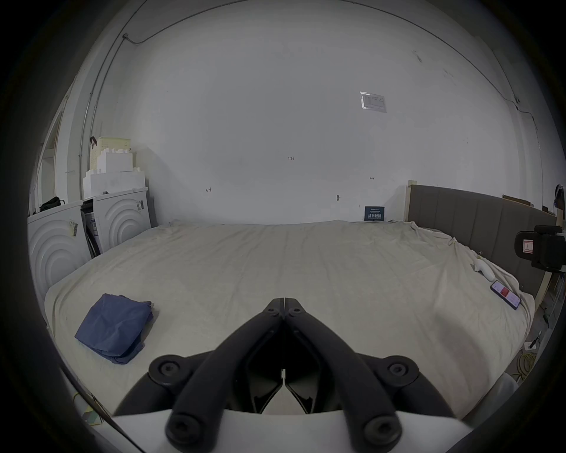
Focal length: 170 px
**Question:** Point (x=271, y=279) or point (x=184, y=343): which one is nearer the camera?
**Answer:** point (x=184, y=343)

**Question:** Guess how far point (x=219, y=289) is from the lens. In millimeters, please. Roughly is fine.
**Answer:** 427

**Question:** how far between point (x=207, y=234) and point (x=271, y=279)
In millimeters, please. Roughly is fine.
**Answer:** 610

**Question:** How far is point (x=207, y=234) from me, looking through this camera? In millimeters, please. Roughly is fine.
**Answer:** 921

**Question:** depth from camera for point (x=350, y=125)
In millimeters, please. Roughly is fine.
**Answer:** 1014

